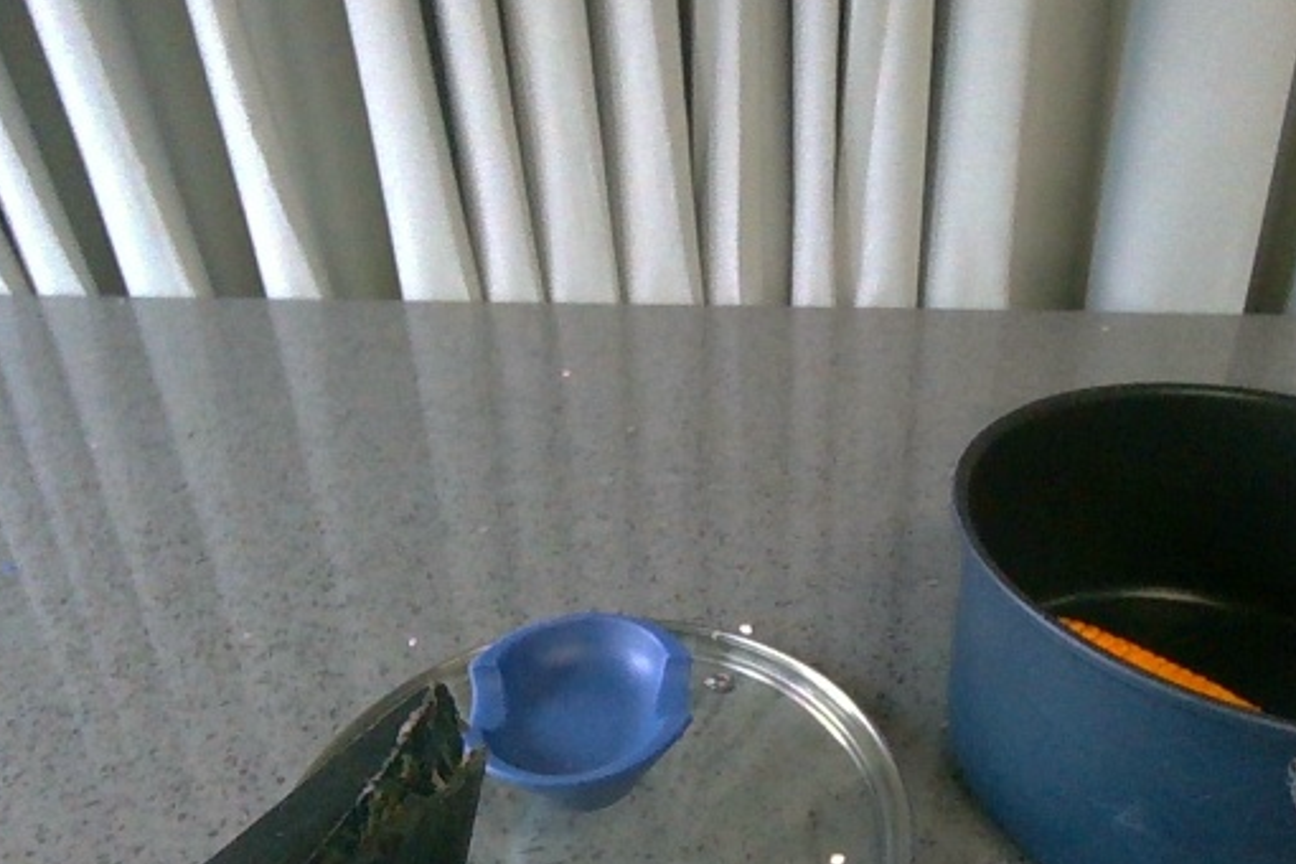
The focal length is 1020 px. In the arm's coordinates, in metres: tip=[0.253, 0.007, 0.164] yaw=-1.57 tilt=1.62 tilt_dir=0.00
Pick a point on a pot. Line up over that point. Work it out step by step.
Pot: pixel (1185, 750)
Going straight down, the gripper lands: below the image
Gap right in the image ≈ 0.079 m
Gap up in the image ≈ 0.080 m
Image right, in the arm's axes = (cos(yaw), sin(yaw)) = (cos(-1.57), sin(-1.57)) = (0.001, -1.000)
Image up, in the arm's axes = (-sin(yaw), cos(yaw)) = (1.000, 0.001)
Move = gap right × image right + gap up × image up = 0.079 × (0.001, -1.000) + 0.080 × (1.000, 0.001) = (0.080, -0.079) m
New position = tip + move = (0.253, 0.007) + (0.080, -0.079) = (0.333, -0.072) m
Distance to move = √(0.080² + (-0.079)²) = 0.112 m
Lined up before moving (within 0.02 m)? 0.112 ≥ 0.02, so no
